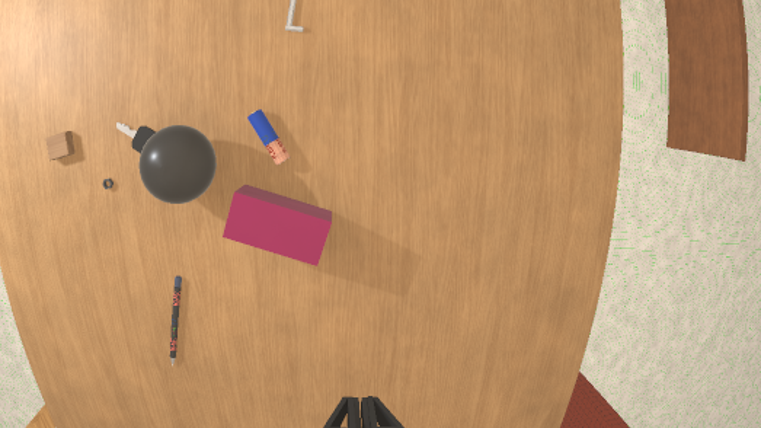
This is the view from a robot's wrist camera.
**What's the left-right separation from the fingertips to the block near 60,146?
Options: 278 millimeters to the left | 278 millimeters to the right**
278 millimeters to the left

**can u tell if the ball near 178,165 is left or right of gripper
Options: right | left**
left

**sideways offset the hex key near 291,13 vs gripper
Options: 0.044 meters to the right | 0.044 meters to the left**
0.044 meters to the left

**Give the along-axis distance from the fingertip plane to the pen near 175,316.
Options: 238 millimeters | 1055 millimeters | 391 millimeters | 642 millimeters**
238 millimeters

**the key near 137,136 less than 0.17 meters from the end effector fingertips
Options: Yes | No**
No

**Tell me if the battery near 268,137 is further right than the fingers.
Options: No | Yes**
No

